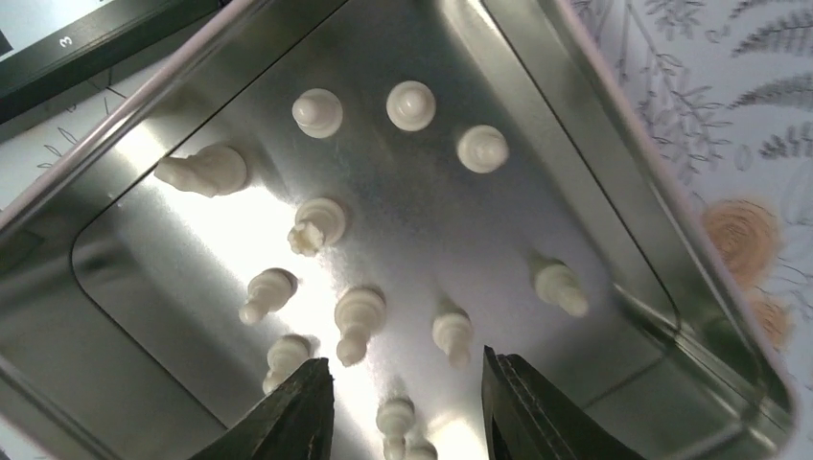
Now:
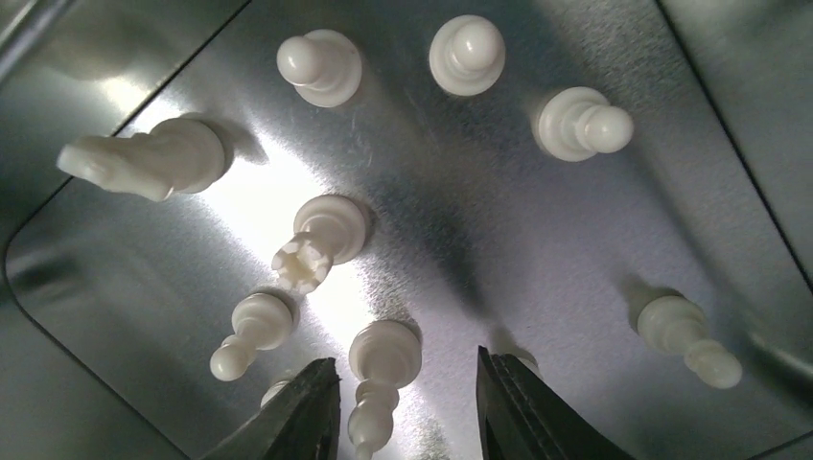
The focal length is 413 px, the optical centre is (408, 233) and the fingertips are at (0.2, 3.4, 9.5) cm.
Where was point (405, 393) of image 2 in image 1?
[376, 340]
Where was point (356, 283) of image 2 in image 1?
[339, 260]
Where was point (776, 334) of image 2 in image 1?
[631, 287]
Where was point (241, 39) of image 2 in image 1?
[260, 94]
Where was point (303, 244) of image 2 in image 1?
[307, 225]
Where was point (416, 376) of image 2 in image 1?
[382, 327]
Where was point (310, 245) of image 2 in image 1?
[312, 225]
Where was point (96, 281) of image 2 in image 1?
[143, 264]
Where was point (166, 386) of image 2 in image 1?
[192, 347]
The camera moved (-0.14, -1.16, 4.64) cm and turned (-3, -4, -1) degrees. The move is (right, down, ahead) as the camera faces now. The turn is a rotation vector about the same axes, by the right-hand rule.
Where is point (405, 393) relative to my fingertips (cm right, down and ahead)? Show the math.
Same point in image 1: (376, 340)
Lens distortion: small
Without the rotation = (376, 340) rotated by (3, 4, 1) degrees = (403, 317)
Disparity in y = 317 - 393 = -76 px
Pixels from centre = 317 - 233 = 84 px
Depth = (focal length × move down - pixels from centre × move ahead) / disparity = (413 × (-1.16) - 84 × 4.64) / (-76) = (-479.08 - 389.76) / (-76) = -868.84 / (-76) = 11.4 cm
Right of the camera = (x - centre x) × depth / focal length = (405 - 408) × 11.4 / 413 = -0.1 cm
Down from the camera = (y - centre y) × depth / focal length = (393 - 233) × 11.4 / 413 = 4.4 cm
From the fingertips = (right, down, depth) - fingertips = (-0.1, 4.4, 11.4) - (0.2, 3.4, 9.5) = (-0.3, 1.0, 1.9) cm
Would closing now pinch that exact spot? maybe
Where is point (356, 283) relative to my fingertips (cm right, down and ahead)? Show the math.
Same point in image 1: (339, 260)
Lens distortion: small
Without the rotation = (339, 260) rotated by (3, 4, 1) degrees = (368, 237)
Disparity in y = 237 - 283 = -46 px
Pixels from centre = 237 - 233 = 4 px
Depth = (focal length × move down - pixels from centre × move ahead) / disparity = (413 × (-1.16) - 4 × 4.64) / (-46) = (-479.08 - 18.56) / (-46) = -497.64 / (-46) = 10.8 cm
Right of the camera = (x - centre x) × depth / focal length = (356 - 408) × 10.8 / 413 = -1.4 cm
Down from the camera = (y - centre y) × depth / focal length = (283 - 233) × 10.8 / 413 = 1.3 cm
From the fingertips = (right, down, depth) - fingertips = (-1.4, 1.3, 10.8) - (0.2, 3.4, 9.5) = (-1.6, -2.1, 1.3) cm
Would closing now pinch that exact spot? no
